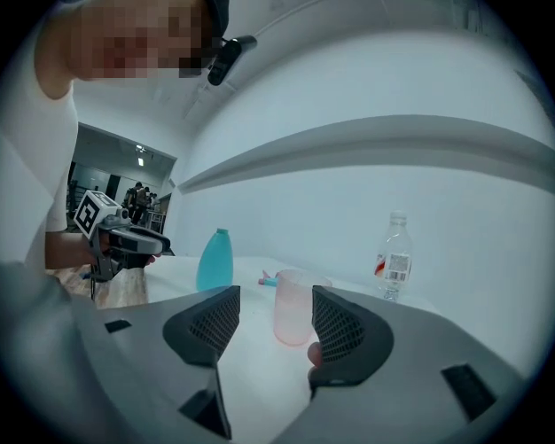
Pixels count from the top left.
The cup at pixel (292, 307) appears at a camera distance of 142 millimetres.
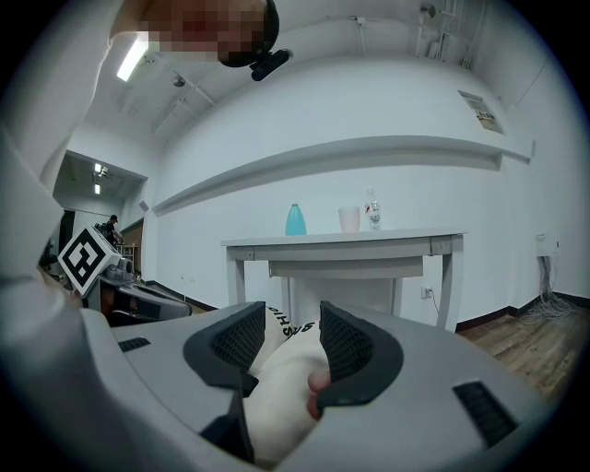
The table at pixel (406, 242) appears at a camera distance of 318 millimetres.
